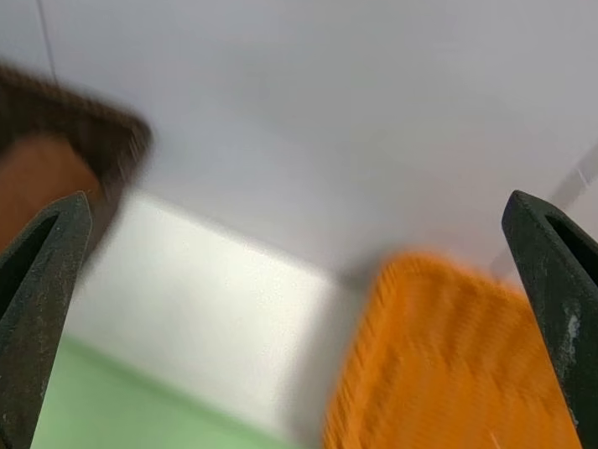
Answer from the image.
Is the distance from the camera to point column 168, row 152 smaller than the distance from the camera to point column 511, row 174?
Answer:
no
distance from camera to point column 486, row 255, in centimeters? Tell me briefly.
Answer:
43.2 centimeters.
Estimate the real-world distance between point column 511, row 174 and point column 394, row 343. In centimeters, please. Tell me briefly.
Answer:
Roughly 17.8 centimeters in a straight line.
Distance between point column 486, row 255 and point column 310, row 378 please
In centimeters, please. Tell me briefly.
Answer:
Roughly 17.2 centimeters.
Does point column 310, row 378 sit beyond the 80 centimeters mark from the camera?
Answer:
no
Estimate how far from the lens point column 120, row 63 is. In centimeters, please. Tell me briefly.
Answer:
42.1 centimeters.
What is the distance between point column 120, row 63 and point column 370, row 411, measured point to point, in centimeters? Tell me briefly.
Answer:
approx 34.1 centimeters
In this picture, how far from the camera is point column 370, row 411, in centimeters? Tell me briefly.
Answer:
It's about 43.9 centimeters away.
